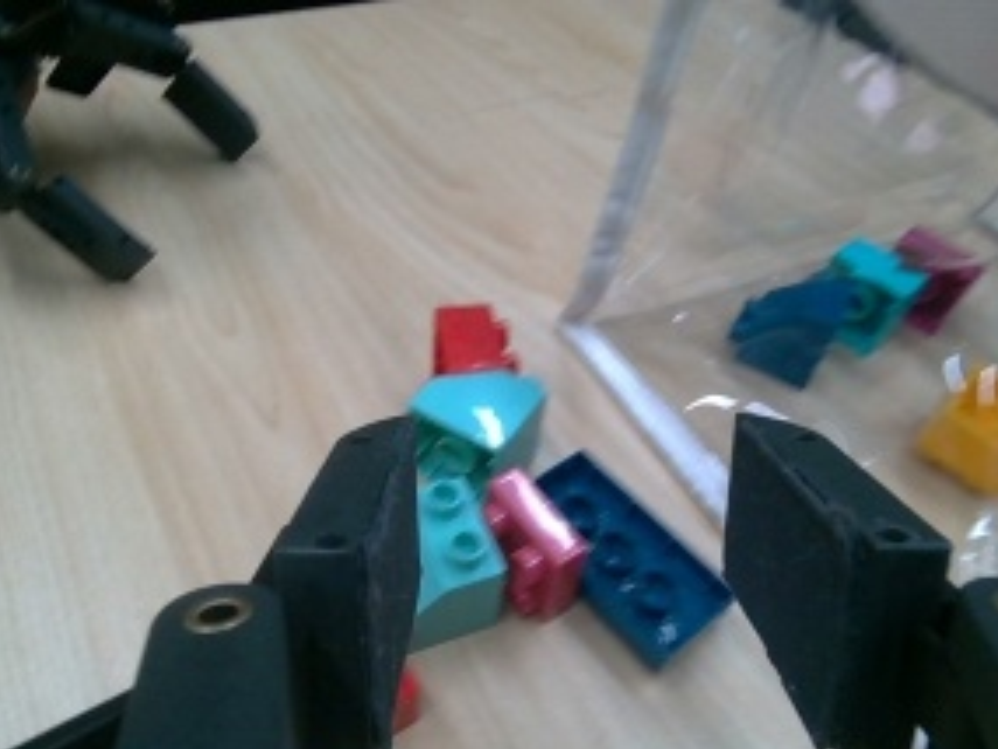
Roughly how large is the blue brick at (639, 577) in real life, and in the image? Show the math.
Physical size ≈ 6.3 cm
Opposite edges: (540, 478), (696, 634)
Size in the image = √((696 - 540)² + (634 - 478)²) = 221 px
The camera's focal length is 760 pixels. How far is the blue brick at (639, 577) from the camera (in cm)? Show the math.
Distance from the camera = focal length × physical size / size in the image = 760 × 6.3 / 221 = 21.7 cm
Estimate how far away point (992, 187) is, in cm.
40.3
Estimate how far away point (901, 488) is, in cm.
25.7
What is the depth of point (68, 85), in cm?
32.6
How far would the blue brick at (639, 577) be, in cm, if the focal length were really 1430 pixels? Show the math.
Distance from the camera = focal length × physical size / size in the image = 1430 × 6.3 / 221 = 40.8 cm
